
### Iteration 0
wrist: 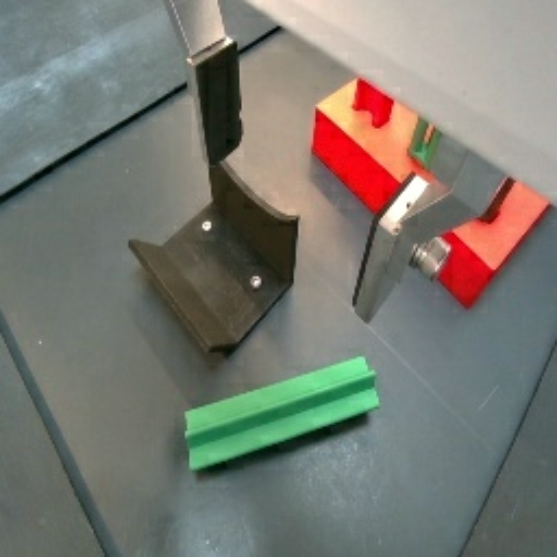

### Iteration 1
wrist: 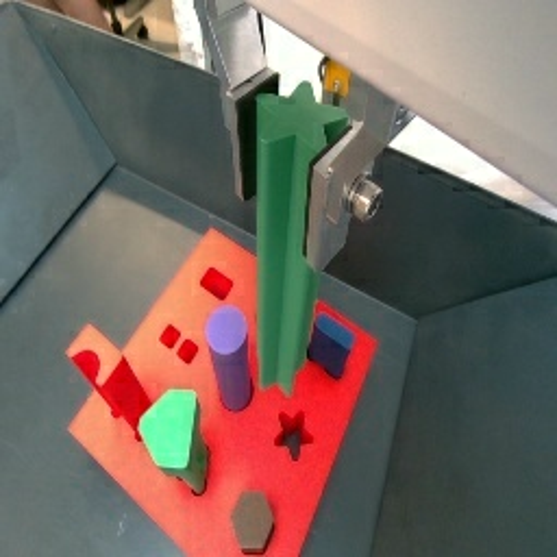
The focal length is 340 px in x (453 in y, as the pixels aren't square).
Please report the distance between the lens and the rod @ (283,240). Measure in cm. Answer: Roughly 15.1cm.
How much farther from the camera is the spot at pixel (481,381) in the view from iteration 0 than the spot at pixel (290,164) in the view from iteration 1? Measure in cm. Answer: 17.2cm.
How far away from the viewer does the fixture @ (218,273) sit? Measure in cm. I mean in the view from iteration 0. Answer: Roughly 33.9cm.
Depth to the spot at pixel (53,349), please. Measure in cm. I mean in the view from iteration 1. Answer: Roughly 41.3cm.
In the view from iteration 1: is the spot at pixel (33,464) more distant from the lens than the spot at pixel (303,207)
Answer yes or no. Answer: Yes.
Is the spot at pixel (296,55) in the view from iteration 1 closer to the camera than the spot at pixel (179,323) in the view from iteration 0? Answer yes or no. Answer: No.
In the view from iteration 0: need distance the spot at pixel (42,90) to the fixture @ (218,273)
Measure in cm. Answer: Roughly 28.1cm.
